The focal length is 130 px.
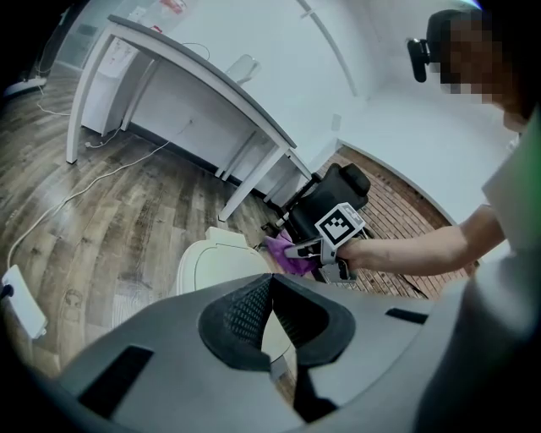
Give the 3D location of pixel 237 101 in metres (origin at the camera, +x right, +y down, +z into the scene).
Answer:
(-0.149, -0.499, 0.463)

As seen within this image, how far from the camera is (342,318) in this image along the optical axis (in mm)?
45

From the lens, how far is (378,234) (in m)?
1.041

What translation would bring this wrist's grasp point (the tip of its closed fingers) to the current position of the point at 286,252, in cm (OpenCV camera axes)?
(3.3, 5.2, 21.1)

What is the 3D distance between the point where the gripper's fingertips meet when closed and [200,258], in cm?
16.3

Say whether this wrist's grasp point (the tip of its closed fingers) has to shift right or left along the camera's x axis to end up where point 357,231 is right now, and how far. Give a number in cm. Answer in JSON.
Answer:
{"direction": "right", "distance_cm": 14.8}

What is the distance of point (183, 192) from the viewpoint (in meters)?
0.835

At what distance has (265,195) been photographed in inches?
76.07

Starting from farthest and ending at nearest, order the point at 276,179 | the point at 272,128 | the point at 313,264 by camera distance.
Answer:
the point at 276,179 > the point at 272,128 > the point at 313,264

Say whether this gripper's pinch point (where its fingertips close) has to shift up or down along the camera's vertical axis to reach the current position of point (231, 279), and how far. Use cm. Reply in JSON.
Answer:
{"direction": "down", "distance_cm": 7.1}

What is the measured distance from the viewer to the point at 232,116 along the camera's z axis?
1058 mm

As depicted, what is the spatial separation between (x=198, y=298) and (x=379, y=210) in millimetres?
1553

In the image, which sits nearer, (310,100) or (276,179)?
(310,100)

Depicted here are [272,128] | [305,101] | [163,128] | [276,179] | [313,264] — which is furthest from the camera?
[276,179]

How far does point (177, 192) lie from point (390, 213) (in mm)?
1871

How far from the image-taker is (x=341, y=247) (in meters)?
0.237

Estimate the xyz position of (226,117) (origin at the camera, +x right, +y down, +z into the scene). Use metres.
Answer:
(-0.435, -0.919, 1.043)

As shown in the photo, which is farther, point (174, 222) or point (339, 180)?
point (339, 180)

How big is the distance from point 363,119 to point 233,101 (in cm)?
183.9

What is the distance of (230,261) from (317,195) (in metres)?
1.074

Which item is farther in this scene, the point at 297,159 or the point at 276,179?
the point at 276,179

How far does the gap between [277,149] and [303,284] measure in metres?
0.762

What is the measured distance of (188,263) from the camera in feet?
0.611

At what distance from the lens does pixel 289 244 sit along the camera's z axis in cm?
33.4

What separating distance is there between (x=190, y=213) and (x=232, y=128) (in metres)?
0.950

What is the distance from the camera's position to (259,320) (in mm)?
81

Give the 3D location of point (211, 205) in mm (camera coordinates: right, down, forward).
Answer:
(-482, -54, 988)
